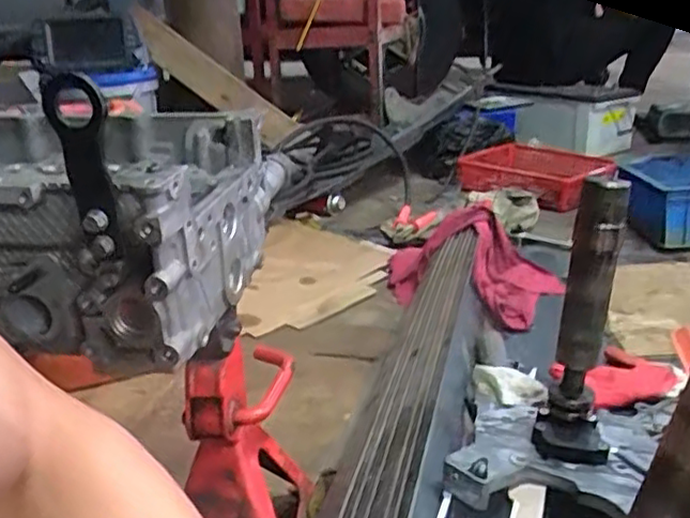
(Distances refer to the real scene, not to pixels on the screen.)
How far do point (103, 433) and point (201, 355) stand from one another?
255mm

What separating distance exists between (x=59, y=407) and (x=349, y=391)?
26.59 inches

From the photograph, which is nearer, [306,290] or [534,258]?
[306,290]

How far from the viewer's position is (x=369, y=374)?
103.1 cm

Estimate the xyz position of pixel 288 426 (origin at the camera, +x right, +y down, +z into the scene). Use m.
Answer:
(-0.078, 0.229, 0.944)

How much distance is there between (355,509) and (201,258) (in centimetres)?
27.4

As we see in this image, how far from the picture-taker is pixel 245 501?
2.067ft

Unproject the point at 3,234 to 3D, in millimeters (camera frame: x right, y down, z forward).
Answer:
(-262, -18, 529)

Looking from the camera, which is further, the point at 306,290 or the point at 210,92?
the point at 210,92

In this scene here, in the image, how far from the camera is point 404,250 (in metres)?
1.529

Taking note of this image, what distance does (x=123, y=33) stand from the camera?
2442 mm

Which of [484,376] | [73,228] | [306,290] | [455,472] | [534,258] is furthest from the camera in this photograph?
[534,258]

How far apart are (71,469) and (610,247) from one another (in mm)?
552

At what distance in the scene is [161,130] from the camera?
0.723 meters

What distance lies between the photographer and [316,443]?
0.887 meters

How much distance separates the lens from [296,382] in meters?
1.044

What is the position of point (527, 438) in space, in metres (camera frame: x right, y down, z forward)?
(0.196, 0.192, 0.738)

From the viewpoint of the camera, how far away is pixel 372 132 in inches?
88.04

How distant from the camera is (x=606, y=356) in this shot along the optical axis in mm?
1009

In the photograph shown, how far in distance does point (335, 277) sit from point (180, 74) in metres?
1.721

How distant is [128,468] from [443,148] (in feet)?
8.696

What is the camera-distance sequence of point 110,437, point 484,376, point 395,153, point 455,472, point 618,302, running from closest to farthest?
point 110,437 → point 455,472 → point 484,376 → point 618,302 → point 395,153

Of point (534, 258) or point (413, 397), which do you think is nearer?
point (413, 397)
